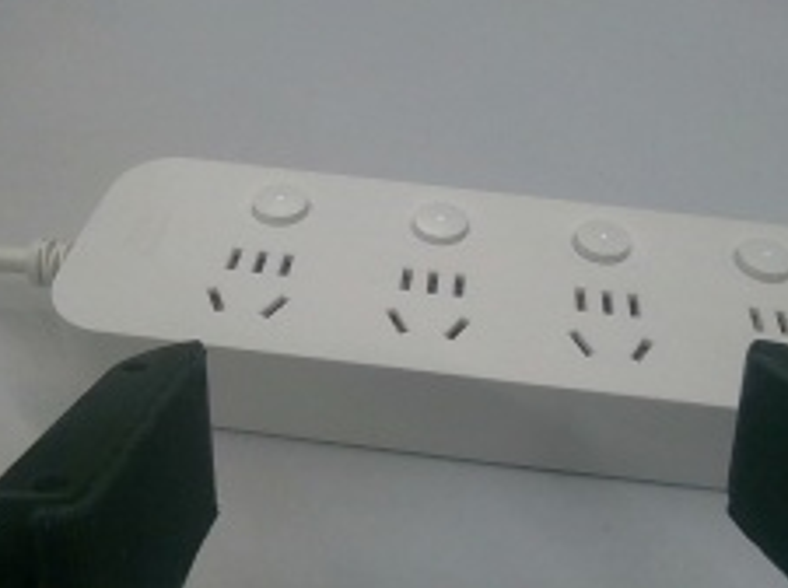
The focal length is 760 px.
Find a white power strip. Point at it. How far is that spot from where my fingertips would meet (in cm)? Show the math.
Where the fingertips would meet: at (447, 383), depth ≈ 11.2 cm
White power strip: at (478, 327), depth ≈ 17.2 cm
Forward = object depth - fingertip depth = 17.2 - 11.2 = 6.0 cm
Right of the fingertips ≈ 1.2 cm
Down from the fingertips ≈ -0.9 cm
Straight-line distance = sqrt(forward^2 + right^2 + down^2) = sqrt(6.0^2 + 1.2^2 + (-0.9)^2) = 6.2 cm
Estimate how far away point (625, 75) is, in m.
0.32
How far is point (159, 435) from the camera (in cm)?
7.9
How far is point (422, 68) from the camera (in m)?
0.32
